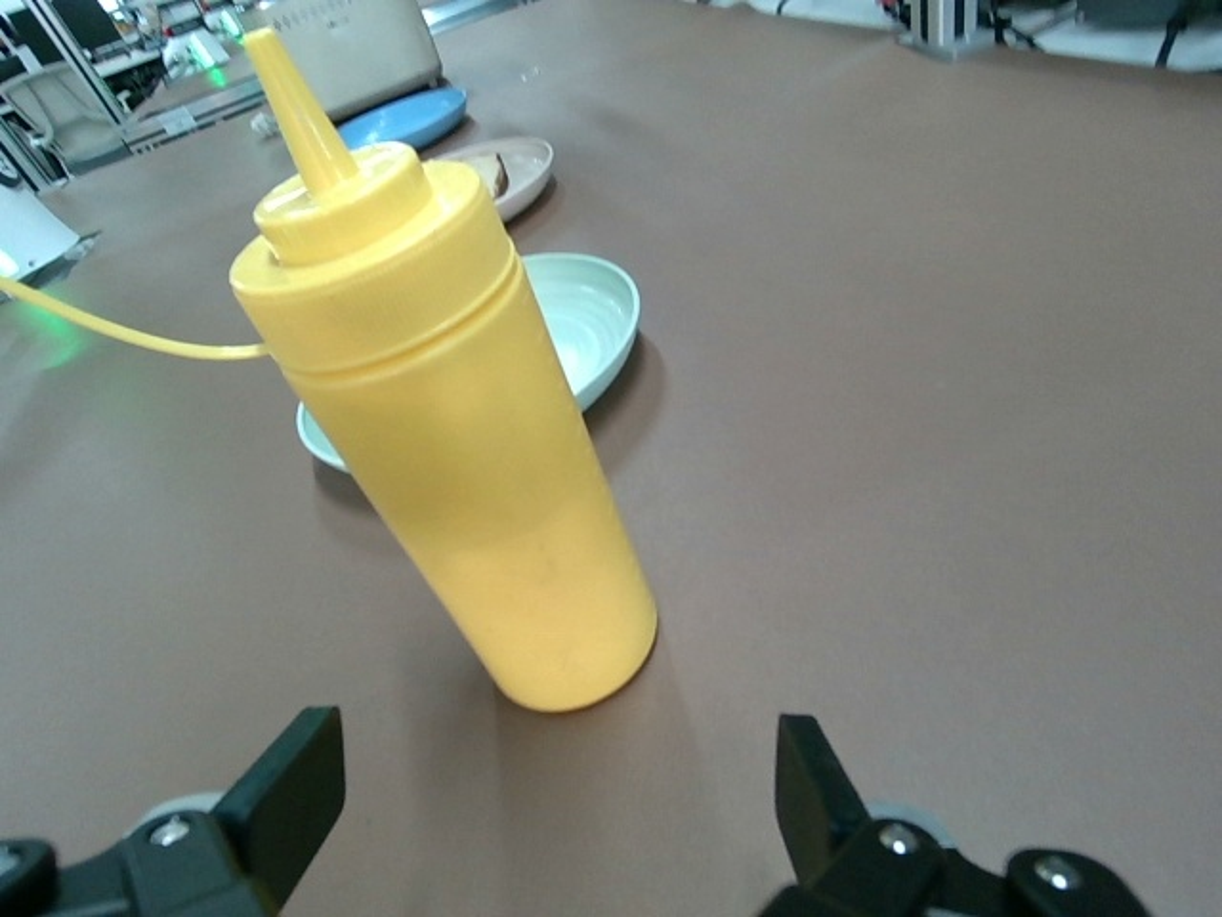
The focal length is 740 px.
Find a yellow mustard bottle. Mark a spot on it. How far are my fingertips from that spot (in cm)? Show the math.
Where the fingertips would meet: pixel (567, 731), depth ≈ 16.4 cm
Yellow mustard bottle: pixel (379, 281), depth ≈ 14.3 cm
Ahead = object depth - fingertip depth = 14.3 - 16.4 = -2.1 cm
Right of the fingertips ≈ -3.5 cm
Down from the fingertips ≈ -9.5 cm
Total distance = sqrt(ahead^2 + right^2 + down^2) = sqrt((-2.1)^2 + (-3.5)^2 + (-9.5)^2) = 10.3 cm
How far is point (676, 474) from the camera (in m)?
0.324
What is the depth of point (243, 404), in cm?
49.7
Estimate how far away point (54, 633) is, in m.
0.363
